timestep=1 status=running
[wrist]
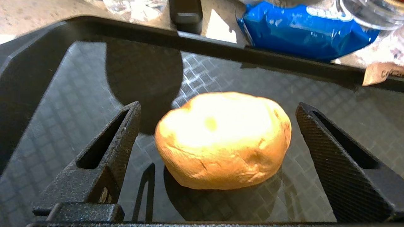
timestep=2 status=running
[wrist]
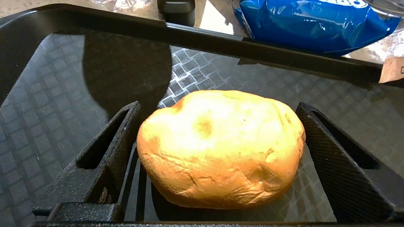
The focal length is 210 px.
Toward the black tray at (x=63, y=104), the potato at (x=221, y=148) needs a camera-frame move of 106 mm left, 21 mm up and 58 mm forward.
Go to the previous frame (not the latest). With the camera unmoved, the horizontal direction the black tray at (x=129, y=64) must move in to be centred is right.
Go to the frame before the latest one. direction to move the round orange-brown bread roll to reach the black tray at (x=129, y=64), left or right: left
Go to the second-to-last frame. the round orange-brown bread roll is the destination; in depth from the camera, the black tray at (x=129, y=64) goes closer
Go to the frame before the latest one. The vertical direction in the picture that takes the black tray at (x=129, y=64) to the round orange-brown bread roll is down.
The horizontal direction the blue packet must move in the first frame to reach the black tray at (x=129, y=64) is left.
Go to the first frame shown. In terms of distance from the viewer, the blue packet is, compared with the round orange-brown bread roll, farther.
